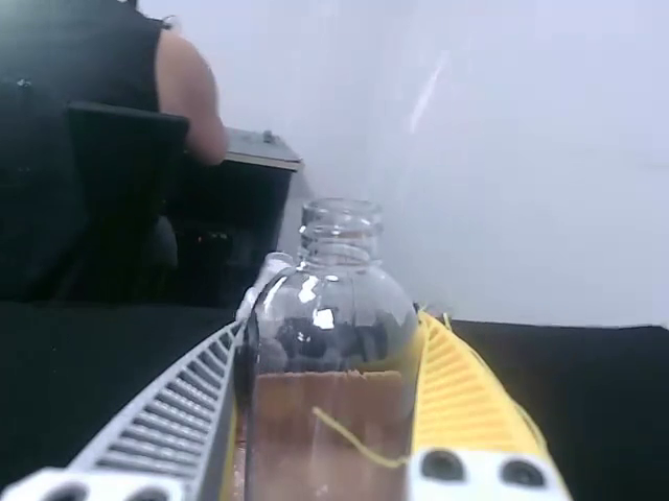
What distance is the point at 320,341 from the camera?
105 millimetres

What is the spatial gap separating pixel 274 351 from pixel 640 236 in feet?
2.520

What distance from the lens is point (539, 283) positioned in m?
0.854

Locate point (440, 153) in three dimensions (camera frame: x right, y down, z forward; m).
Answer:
(0.279, -0.211, 1.123)

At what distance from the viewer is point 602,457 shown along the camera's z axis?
1.281 feet

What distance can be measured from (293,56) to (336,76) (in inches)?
5.87

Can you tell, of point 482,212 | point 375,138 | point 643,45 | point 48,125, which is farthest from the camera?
point 375,138

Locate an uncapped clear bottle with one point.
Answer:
(332,313)

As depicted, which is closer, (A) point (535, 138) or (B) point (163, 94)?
(B) point (163, 94)

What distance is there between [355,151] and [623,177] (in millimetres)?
894

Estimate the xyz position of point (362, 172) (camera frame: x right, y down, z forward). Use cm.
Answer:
(12.1, -21.6, 144.7)

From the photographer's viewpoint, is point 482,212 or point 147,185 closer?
point 147,185

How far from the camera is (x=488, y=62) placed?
100.3 cm

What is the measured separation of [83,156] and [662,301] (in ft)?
2.606

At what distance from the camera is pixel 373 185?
54.56 inches

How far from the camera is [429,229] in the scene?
1.149 metres

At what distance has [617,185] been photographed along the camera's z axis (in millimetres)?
739

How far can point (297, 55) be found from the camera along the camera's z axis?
1.509 metres
